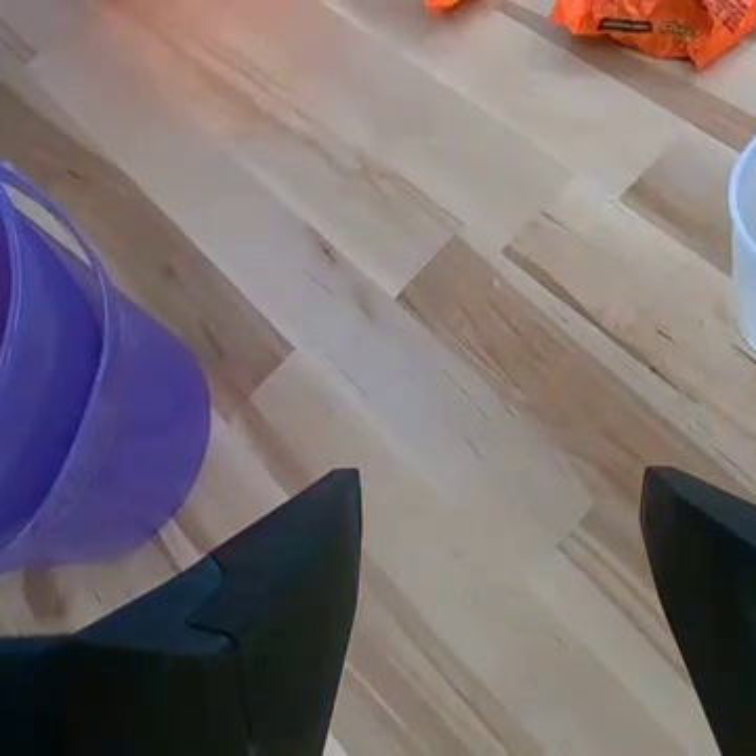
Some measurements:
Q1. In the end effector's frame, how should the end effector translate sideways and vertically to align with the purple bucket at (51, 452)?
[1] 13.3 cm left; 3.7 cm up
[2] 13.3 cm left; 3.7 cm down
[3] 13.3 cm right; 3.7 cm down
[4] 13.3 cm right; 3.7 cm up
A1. 2

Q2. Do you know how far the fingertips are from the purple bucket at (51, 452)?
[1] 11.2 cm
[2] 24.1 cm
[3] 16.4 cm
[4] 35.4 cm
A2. 3

